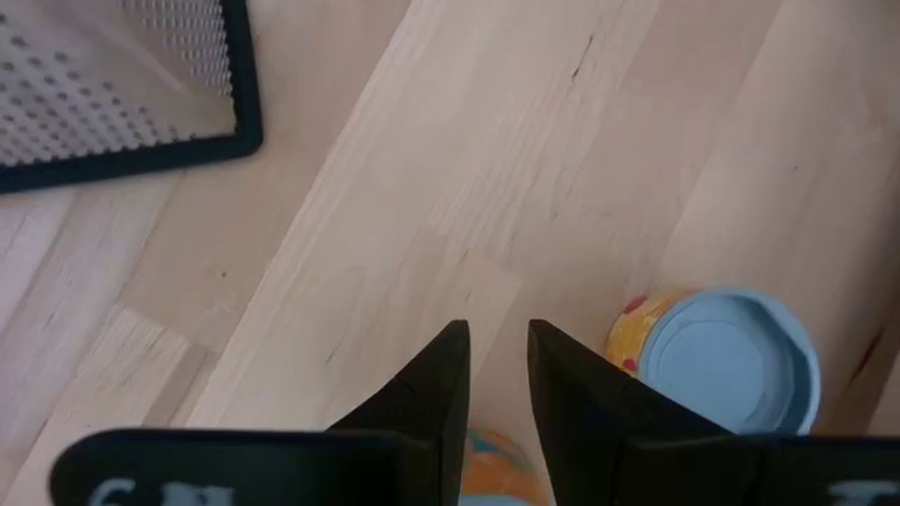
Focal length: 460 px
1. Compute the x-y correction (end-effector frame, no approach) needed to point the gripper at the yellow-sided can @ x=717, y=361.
3.3 inches right, 1.4 inches down
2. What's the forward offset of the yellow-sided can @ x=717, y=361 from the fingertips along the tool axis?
1.7 inches
